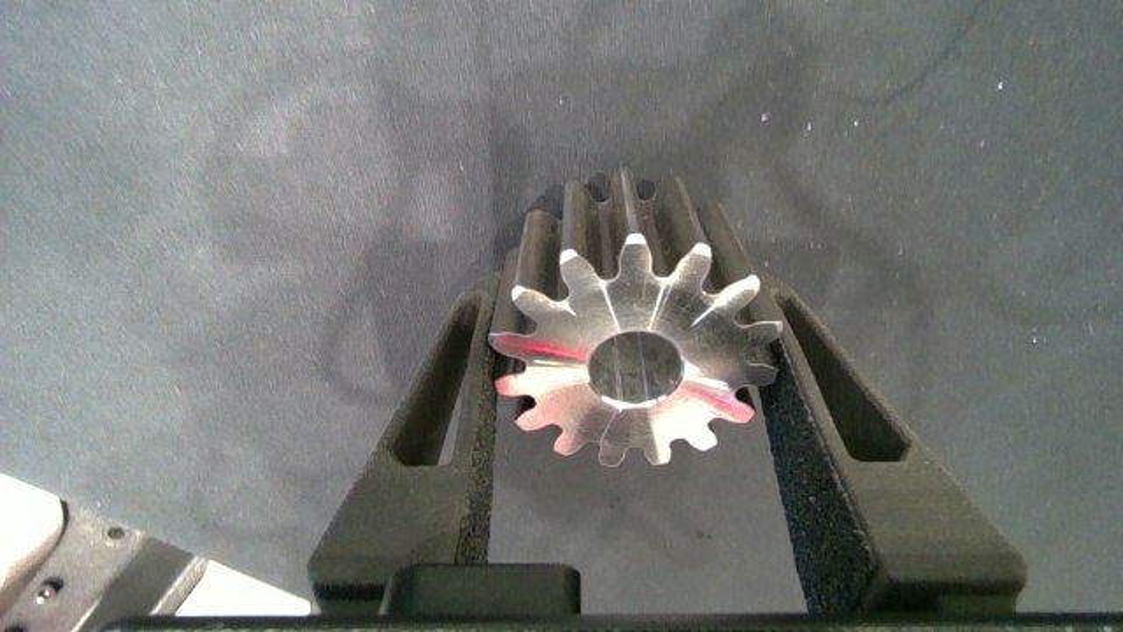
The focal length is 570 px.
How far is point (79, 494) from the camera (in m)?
0.174
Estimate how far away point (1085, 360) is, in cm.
14.6
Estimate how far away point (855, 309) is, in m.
0.138
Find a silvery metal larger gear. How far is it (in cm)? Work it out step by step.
Pixel: (637, 353)
Edges: (533, 211), (709, 447)
Size in the image = sqrt((709 - 533)**2 + (447 - 211)**2) = 294 px
Actual size ~ 5.6 cm
Distance from the camera = focal length * actual size / size in the image = 570 * 5.6 / 294 = 10.9 cm
